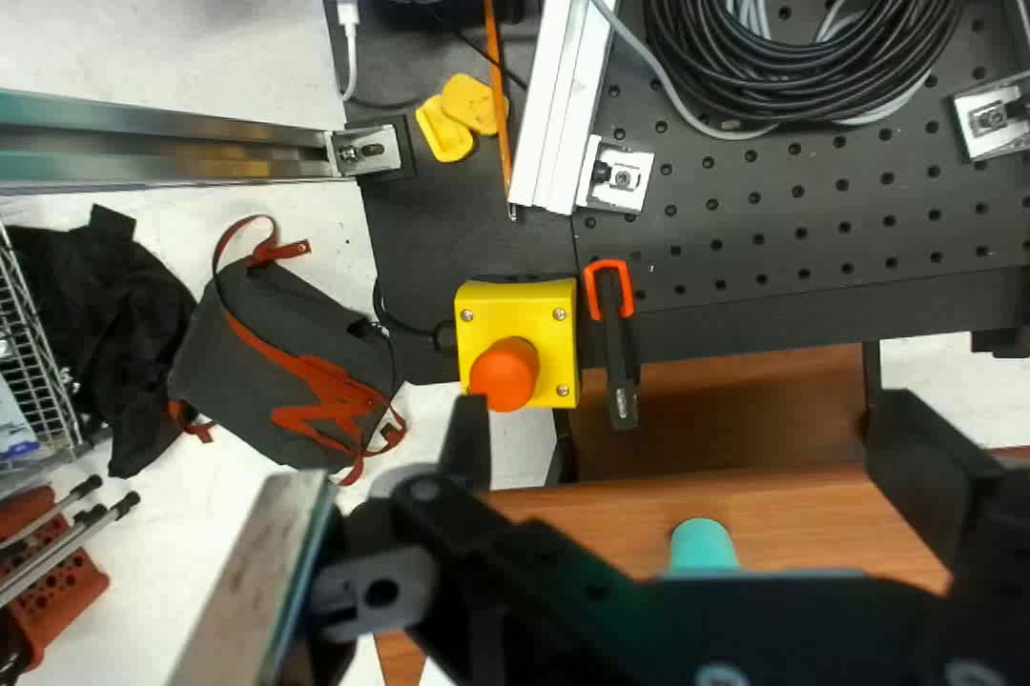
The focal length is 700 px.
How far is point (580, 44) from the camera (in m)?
0.404
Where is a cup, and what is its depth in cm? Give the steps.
Pixel: (702, 549)
Endpoints: (670, 547), (734, 546)
Size in pixels = √((734 − 670)² + (547 − 546)²) = 64 px
Physical size ≈ 3.9 cm
Depth = focal length × physical size / size in pixels = 700 × 3.9 / 64 = 42.7 cm
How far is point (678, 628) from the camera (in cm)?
7.5
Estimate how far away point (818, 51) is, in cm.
38.3
